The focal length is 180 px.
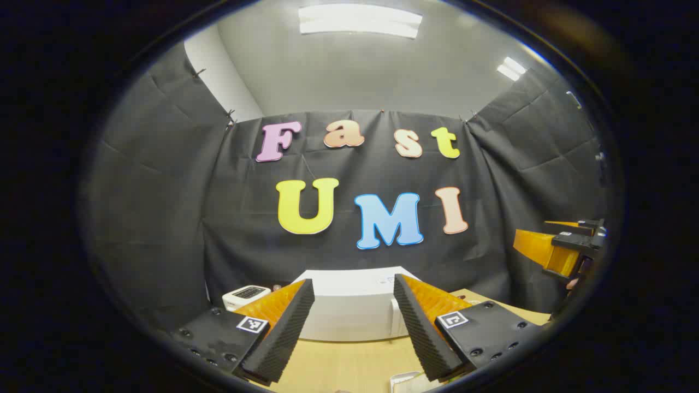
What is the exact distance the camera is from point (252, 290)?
583 mm

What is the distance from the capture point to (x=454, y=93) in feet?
5.70

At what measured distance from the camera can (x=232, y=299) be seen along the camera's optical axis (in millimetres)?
442

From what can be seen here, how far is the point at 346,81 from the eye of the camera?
1972 mm

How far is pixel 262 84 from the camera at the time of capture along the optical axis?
191.9 centimetres

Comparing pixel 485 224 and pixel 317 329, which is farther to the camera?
pixel 485 224

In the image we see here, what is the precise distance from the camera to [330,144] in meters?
1.09

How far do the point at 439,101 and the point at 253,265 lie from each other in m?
3.06

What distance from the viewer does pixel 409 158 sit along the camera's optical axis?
106.3 cm

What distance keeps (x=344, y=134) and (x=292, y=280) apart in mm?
1071

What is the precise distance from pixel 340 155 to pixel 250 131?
2.519ft

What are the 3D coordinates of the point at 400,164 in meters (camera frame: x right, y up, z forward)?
(0.321, 0.252, 1.041)

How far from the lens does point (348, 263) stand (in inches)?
33.10

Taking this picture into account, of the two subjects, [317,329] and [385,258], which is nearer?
[317,329]

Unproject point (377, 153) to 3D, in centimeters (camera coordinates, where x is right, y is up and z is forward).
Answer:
(17.7, 33.6, 106.8)

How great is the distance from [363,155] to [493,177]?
3.233ft

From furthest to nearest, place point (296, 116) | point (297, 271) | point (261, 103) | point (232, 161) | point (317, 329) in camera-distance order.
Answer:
point (261, 103) → point (296, 116) → point (232, 161) → point (297, 271) → point (317, 329)
